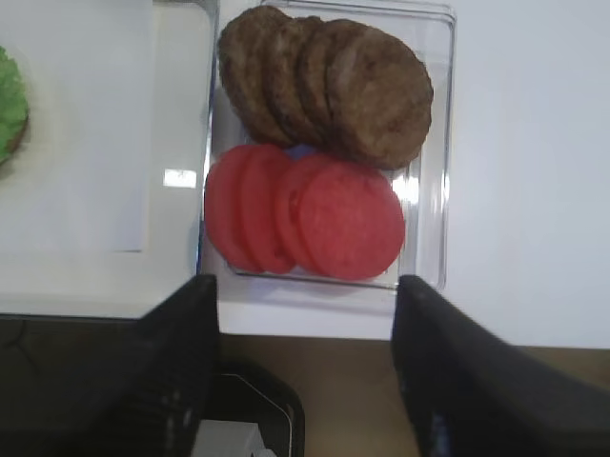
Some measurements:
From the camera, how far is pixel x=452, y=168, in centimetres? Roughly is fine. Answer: 34 centimetres
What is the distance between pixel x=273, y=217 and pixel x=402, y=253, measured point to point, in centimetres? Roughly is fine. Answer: 10 centimetres
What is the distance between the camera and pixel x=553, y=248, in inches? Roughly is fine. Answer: 13 inches
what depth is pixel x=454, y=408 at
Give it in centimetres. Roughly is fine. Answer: 8 centimetres
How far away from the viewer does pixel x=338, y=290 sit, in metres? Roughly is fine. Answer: 0.32 metres
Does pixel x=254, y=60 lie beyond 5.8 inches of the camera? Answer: yes
